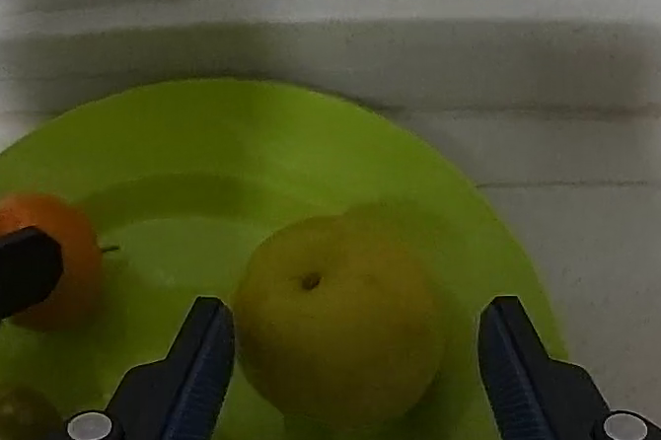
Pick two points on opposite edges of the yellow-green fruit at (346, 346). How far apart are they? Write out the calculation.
Actual size ≈ 4.8 cm
Edge pixels: (319, 216), (364, 432)
Size in pixels = √((364 - 319)² + (432 - 216)²) = 221 px
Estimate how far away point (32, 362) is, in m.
0.163
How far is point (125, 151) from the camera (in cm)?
19.1
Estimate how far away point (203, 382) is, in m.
0.094
